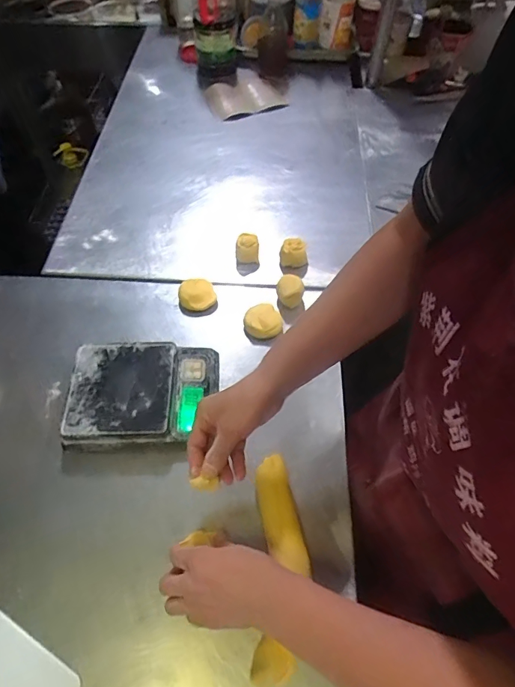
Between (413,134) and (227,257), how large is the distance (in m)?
0.56

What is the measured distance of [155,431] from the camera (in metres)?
0.56

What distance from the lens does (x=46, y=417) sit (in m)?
0.61

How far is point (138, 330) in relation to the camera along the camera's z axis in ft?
2.27

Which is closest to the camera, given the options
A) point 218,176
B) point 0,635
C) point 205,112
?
point 0,635

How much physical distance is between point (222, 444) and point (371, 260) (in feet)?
0.82

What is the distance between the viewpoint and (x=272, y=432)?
2.003 feet

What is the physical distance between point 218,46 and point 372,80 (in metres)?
0.40

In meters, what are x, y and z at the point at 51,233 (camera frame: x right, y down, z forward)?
(-0.850, -0.452, 1.777)

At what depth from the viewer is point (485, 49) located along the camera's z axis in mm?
1052

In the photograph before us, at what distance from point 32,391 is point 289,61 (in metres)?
0.99

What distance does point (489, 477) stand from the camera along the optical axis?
0.23 m

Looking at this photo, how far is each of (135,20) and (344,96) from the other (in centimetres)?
93.9

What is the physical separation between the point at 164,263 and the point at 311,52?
76.6 centimetres

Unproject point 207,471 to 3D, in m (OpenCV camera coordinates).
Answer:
(-0.053, 0.137, 0.461)

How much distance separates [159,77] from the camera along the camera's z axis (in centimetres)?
109.9

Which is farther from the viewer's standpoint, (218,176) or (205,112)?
(205,112)

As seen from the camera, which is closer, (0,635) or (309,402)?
(0,635)

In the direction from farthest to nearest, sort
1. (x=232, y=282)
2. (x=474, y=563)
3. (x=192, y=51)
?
1. (x=192, y=51)
2. (x=232, y=282)
3. (x=474, y=563)

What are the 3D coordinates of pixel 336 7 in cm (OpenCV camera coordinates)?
(19.9, -84.6, 108.6)

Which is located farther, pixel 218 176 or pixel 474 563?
pixel 218 176

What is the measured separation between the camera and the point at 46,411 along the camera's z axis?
61.6 centimetres

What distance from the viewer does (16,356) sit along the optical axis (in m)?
0.64
